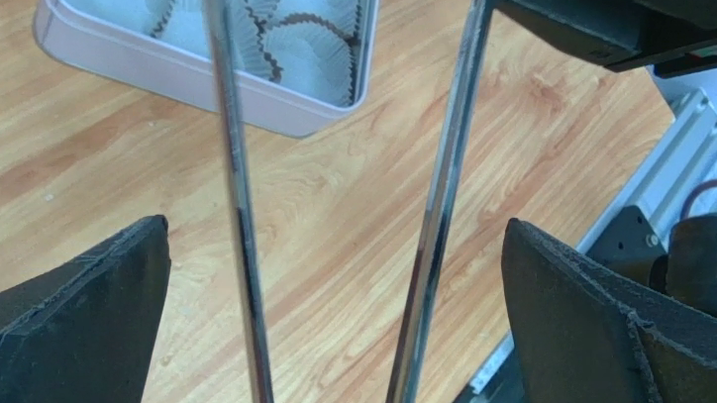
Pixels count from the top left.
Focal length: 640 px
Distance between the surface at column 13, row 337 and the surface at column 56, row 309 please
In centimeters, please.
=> About 1.2 centimeters, straight-line.
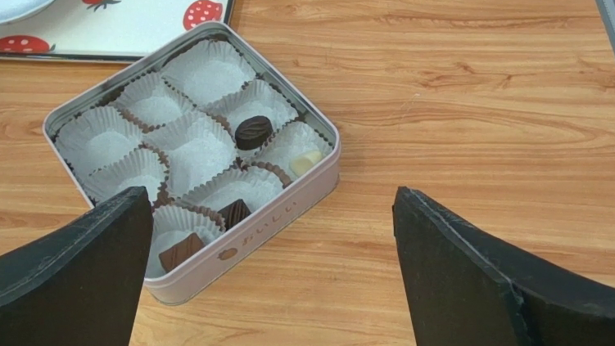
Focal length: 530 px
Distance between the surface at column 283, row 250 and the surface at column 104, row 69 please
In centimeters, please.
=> About 26.5 centimeters, straight-line.
